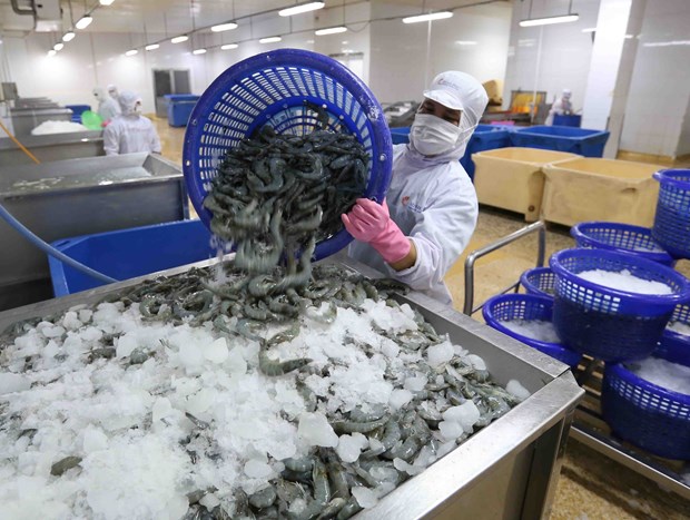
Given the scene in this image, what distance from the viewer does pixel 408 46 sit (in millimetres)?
14102

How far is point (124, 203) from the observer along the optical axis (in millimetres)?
2969

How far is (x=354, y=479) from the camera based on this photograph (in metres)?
1.02

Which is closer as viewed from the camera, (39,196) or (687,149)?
(39,196)

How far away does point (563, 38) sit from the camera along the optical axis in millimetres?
12281

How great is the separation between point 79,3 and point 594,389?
14.9m

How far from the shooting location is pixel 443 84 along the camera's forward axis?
2.06 meters

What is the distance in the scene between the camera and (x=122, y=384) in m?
1.21

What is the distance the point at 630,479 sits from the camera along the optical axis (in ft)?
7.75

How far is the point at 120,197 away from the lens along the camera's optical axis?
2934mm

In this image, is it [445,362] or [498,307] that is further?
[498,307]

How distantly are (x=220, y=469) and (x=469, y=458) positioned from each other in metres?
0.54

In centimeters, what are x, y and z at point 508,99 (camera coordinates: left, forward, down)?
(-469, 1330, -461)

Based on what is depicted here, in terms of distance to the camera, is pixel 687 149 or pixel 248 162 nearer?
pixel 248 162

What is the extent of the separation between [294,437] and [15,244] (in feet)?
7.56

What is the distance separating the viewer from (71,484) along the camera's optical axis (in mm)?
944

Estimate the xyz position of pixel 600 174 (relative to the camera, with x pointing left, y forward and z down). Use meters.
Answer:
(-3.30, 5.97, -1.11)

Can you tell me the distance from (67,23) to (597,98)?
15.2m

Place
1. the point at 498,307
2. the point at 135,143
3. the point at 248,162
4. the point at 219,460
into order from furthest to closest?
the point at 135,143 → the point at 498,307 → the point at 248,162 → the point at 219,460

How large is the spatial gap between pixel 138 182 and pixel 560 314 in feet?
8.58

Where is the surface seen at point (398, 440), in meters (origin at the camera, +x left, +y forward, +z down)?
(-0.13, 1.11, 0.43)

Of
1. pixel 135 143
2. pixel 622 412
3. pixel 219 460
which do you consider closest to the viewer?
pixel 219 460

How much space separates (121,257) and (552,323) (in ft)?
8.09
